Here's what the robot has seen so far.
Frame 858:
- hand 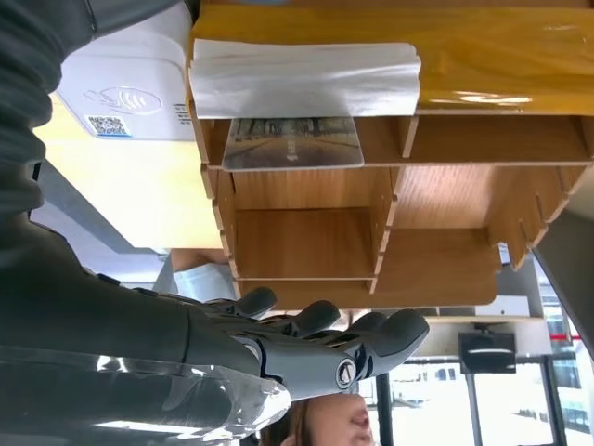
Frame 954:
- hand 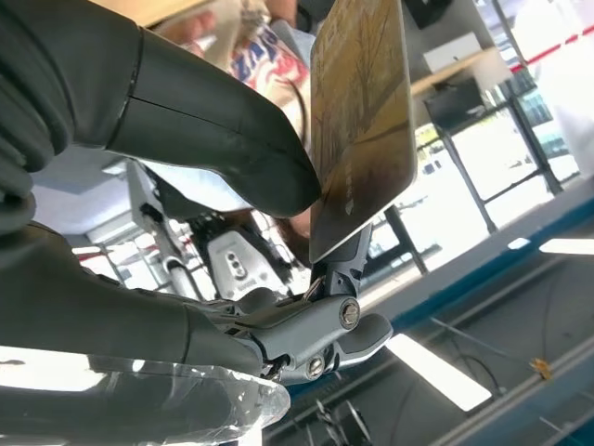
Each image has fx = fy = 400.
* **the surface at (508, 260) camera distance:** 3904 millimetres
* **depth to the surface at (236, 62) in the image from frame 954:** 796 millimetres
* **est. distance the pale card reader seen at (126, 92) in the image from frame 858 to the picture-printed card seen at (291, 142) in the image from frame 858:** 115 millimetres
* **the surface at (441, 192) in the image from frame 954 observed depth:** 4930 millimetres
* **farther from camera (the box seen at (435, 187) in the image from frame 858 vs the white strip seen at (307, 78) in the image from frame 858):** the box
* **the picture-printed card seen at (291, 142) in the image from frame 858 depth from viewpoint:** 162 millimetres
